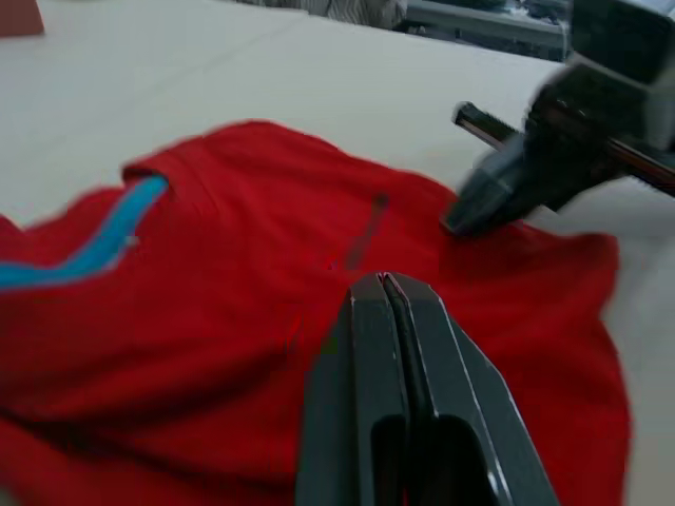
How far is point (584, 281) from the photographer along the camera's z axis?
0.173 m

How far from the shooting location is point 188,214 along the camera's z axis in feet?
0.600

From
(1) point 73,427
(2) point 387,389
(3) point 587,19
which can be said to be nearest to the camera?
(2) point 387,389

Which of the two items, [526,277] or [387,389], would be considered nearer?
[387,389]

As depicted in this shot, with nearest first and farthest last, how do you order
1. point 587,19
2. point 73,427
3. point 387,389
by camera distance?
point 387,389, point 73,427, point 587,19

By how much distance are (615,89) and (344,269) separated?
14.9cm

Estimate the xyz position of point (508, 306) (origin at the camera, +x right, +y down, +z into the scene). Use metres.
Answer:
(0.066, 0.021, 0.160)

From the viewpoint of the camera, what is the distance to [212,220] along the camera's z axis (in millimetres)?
184

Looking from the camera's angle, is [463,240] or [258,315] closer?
[258,315]

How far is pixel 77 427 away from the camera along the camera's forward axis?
112 millimetres

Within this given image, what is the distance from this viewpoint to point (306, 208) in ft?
0.681

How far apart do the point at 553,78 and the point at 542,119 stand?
0.020 metres

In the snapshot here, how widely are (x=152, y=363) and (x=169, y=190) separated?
9.7cm

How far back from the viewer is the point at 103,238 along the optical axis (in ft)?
0.538

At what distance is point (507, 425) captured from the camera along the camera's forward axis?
0.188 ft

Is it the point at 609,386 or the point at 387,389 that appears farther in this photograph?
the point at 609,386

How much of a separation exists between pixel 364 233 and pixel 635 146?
4.85 inches

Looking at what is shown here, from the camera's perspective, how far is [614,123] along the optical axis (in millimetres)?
179

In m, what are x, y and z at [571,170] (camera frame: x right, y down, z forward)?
(0.108, -0.038, 0.191)

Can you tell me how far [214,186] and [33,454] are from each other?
13.3 cm

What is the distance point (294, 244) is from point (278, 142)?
10.6cm

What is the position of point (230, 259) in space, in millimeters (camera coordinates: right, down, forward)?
(-43, 3, 166)

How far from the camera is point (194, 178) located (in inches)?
8.07
